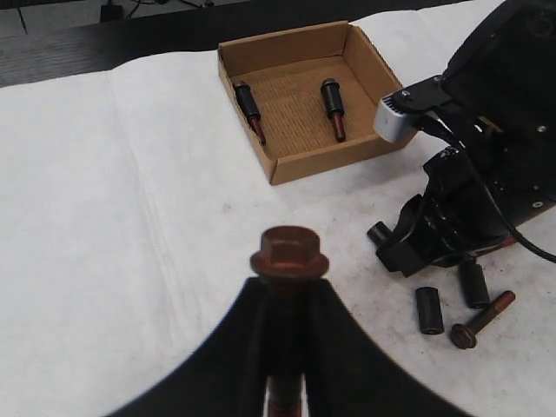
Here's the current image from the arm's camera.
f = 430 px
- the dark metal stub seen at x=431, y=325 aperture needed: 0.017 m
